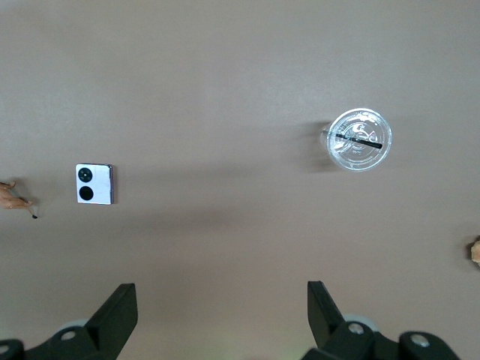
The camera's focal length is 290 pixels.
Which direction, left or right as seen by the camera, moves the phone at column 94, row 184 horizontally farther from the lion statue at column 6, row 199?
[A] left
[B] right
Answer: [B] right
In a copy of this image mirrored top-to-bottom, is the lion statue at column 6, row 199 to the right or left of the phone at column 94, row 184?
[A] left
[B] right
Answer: [A] left
